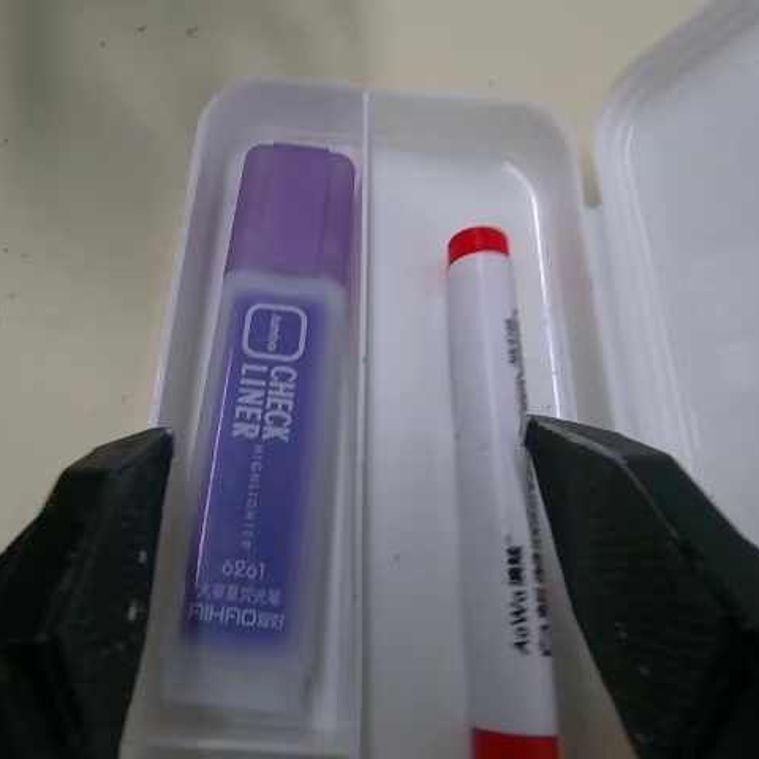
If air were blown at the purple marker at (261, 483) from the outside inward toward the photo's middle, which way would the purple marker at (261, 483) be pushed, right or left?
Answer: Right
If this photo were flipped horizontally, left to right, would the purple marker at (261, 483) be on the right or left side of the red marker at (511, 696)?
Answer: Right
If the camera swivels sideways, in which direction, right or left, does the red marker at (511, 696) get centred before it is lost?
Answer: Right
